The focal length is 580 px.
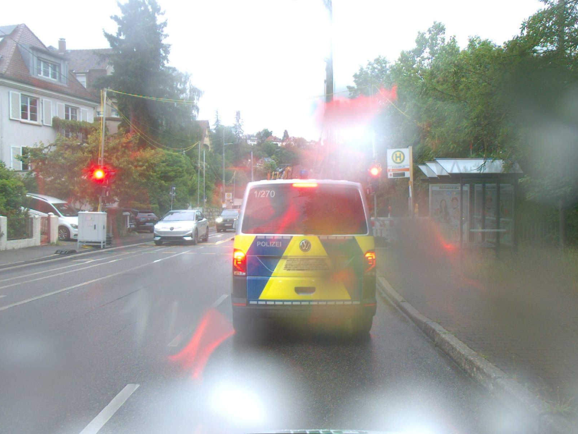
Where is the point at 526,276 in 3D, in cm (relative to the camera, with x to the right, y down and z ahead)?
(481, 114, 1179)

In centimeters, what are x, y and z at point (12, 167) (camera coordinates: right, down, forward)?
(-1619, -277, 3424)

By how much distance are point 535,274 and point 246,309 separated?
718 cm

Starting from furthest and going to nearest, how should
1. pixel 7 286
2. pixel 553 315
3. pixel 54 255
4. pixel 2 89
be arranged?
pixel 2 89, pixel 54 255, pixel 7 286, pixel 553 315

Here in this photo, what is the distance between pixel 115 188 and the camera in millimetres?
28163

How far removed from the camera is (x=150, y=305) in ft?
32.4

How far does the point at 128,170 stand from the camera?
2826 cm

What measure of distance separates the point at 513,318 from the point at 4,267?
12.9 metres

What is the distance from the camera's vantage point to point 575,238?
65.3 feet

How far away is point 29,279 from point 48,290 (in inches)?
91.0

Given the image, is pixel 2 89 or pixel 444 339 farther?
pixel 2 89

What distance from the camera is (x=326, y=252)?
6.99 metres

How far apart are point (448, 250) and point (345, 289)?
48.9ft

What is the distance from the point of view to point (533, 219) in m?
22.2

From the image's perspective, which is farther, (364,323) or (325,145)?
(325,145)

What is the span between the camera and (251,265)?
6.94m

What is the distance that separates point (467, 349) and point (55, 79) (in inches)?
1487

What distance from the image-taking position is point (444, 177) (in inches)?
632

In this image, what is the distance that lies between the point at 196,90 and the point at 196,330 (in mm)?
58906

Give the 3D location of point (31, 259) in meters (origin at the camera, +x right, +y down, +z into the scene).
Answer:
(-7.98, 1.26, 18.16)

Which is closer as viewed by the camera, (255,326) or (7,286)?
(255,326)

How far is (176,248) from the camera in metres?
23.5

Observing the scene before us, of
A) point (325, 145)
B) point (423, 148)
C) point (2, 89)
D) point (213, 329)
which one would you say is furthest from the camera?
point (325, 145)
